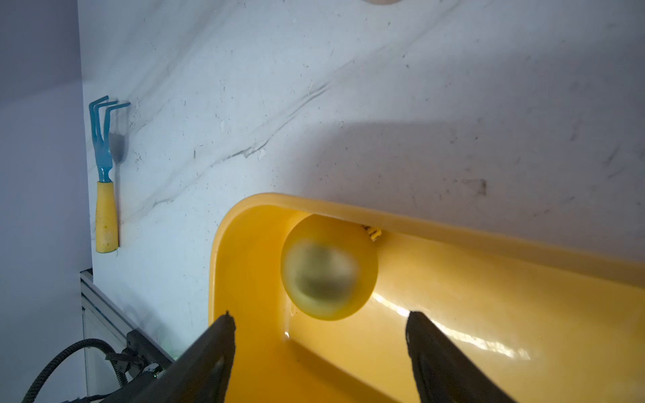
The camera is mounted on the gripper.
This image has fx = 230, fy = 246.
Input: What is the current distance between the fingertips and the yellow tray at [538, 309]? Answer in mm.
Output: About 111 mm straight-line.
